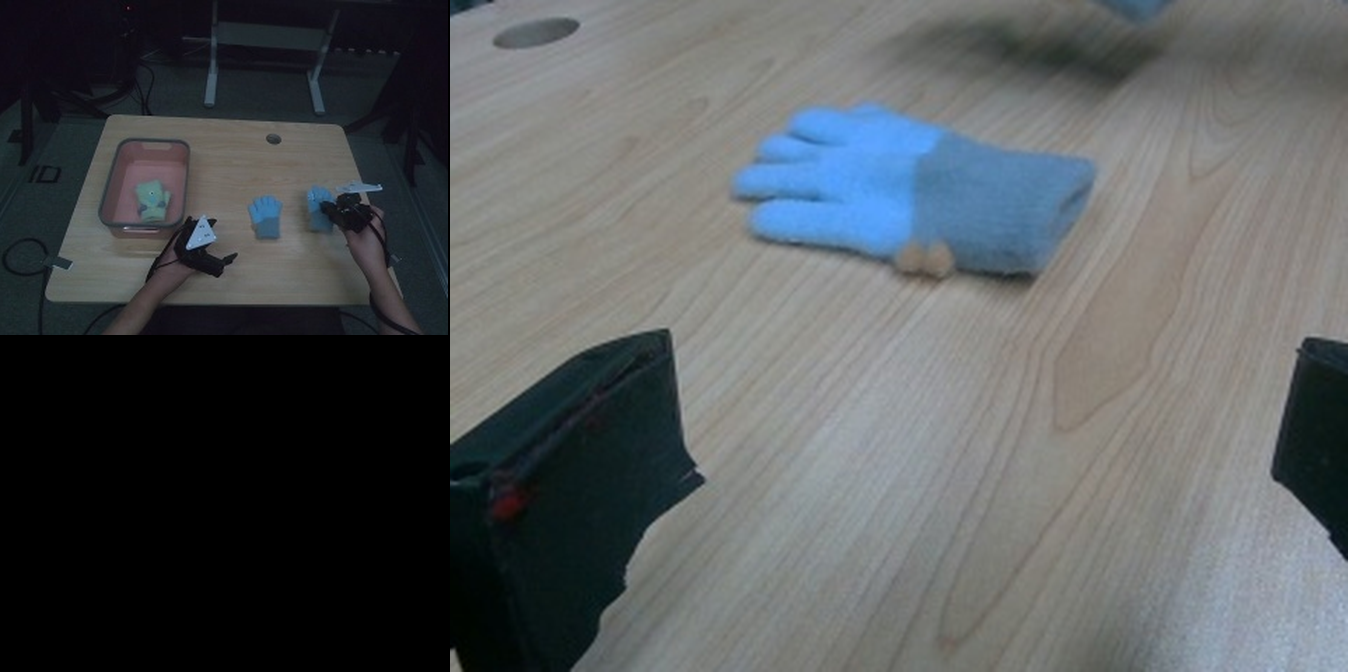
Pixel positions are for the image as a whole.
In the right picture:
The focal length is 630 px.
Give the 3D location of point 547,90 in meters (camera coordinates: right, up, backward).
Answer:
(-0.181, 0.126, -0.326)

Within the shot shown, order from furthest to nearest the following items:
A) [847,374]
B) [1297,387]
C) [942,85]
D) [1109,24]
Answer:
[1109,24]
[942,85]
[847,374]
[1297,387]

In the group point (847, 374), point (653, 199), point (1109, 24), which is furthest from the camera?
point (1109, 24)

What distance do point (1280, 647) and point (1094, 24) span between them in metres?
0.32

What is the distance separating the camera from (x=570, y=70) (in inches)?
13.49

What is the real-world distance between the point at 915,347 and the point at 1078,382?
46mm

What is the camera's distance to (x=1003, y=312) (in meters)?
0.19

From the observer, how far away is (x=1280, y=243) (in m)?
0.20

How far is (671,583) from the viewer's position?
0.14m

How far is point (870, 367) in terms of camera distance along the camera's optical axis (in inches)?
6.91

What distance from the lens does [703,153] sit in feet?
0.88

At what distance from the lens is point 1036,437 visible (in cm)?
15.5

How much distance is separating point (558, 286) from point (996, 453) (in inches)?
6.14

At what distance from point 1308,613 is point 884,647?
8.5 centimetres

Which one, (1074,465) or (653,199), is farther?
(653,199)

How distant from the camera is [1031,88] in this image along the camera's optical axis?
11.40 inches

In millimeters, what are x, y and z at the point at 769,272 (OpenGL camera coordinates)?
(-42, 21, -208)

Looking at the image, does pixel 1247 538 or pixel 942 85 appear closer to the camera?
pixel 1247 538

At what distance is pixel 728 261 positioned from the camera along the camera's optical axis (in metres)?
0.21

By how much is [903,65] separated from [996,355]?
203 millimetres

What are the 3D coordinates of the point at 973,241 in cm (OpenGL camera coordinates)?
(2.3, 2.9, -19.1)

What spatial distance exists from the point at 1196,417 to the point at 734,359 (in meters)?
0.13

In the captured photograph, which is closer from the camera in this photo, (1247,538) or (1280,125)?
(1247,538)
